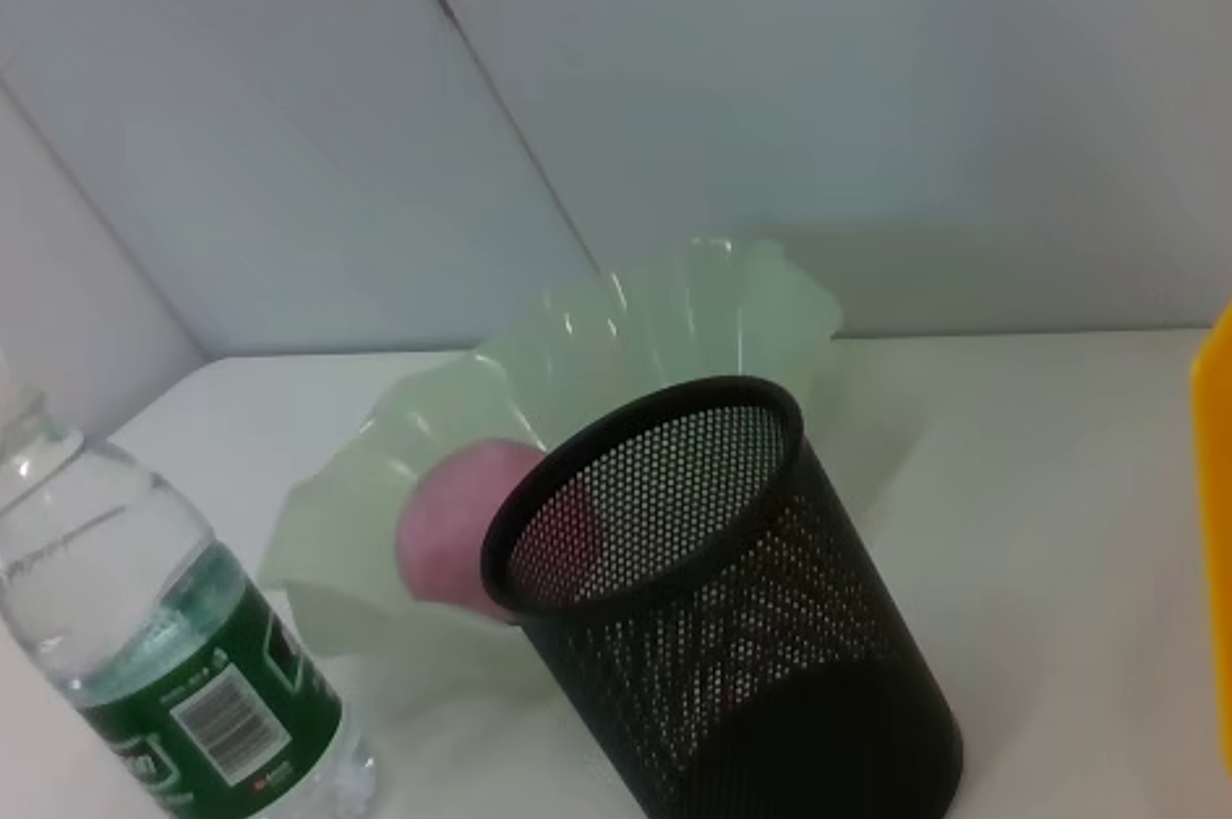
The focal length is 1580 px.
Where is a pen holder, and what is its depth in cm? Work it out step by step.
Pixel: (747, 684)
Edge pixels: (601, 747), (870, 558)
Span in the image = sqrt((870 - 601)^2 + (747 - 558)^2) = 329 px
Physical span: about 7.5 cm
Distance from the camera = focal length * physical span / span in the image = 1580 * 7.5 / 329 = 36.0 cm
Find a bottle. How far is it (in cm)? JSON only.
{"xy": [147, 645], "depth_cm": 43.8}
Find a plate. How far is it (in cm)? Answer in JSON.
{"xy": [659, 332], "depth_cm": 60.1}
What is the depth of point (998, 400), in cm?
52.1
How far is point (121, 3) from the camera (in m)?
0.76
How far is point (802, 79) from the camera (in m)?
0.54
